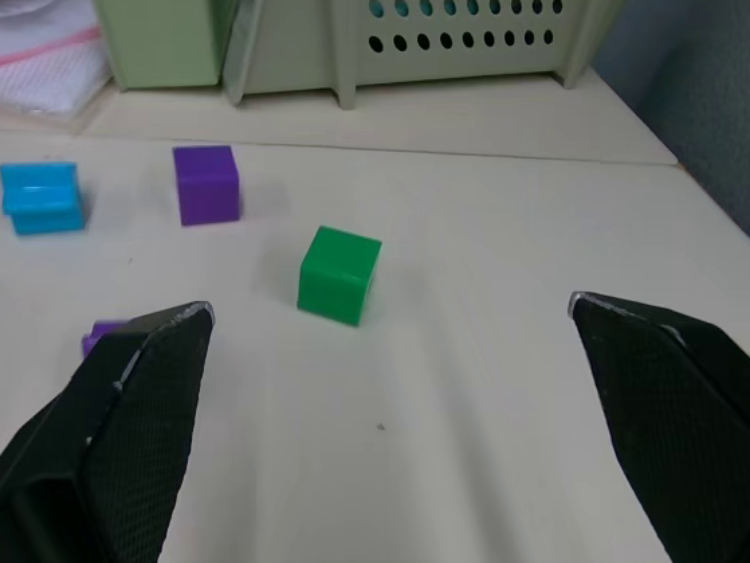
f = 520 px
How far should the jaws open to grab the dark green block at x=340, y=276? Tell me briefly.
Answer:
Edge to edge, the dark green block at x=340, y=276 spans 2.9 cm.
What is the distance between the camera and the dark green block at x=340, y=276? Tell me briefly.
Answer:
From the lens, the dark green block at x=340, y=276 is about 20.9 cm away.
